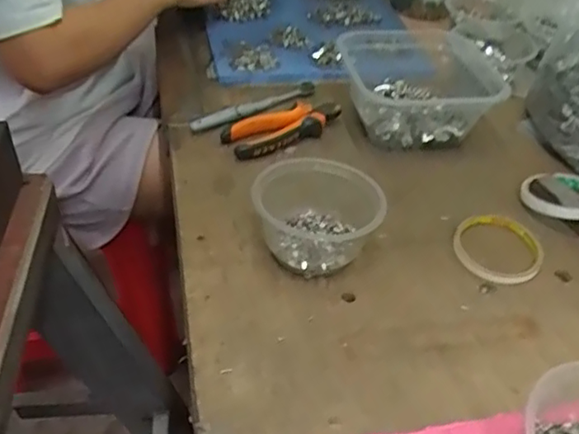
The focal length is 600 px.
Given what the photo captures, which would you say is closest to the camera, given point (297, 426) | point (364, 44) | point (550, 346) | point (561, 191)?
point (297, 426)

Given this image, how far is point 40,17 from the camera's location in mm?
731

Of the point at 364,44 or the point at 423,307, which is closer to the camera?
the point at 423,307

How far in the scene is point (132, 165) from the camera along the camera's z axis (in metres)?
0.860

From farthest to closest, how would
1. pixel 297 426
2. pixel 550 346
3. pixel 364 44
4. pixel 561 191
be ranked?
pixel 364 44 > pixel 561 191 > pixel 550 346 > pixel 297 426

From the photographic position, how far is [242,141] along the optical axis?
2.181ft

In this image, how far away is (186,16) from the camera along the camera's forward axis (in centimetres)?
89.9

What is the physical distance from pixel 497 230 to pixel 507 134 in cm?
19.3

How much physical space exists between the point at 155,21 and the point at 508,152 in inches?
20.50

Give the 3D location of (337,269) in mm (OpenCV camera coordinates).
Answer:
(43, 47, 538)

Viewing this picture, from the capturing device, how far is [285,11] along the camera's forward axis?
3.107 ft

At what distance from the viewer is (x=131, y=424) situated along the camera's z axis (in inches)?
40.88

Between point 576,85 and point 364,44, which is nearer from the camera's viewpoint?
point 576,85

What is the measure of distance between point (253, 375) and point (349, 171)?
20.8 centimetres

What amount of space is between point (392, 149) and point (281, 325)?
28.6 cm

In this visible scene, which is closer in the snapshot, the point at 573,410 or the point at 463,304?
the point at 573,410

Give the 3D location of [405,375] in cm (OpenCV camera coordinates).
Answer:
(9.0, 12.4, 47.1)

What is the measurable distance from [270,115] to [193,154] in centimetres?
11.0

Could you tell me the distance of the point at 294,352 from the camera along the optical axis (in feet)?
1.567

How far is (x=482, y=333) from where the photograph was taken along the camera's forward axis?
0.505 metres

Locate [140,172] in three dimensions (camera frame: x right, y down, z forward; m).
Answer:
(-0.213, -0.063, 0.863)

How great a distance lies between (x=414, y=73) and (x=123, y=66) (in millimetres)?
461

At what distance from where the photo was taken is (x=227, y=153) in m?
0.662
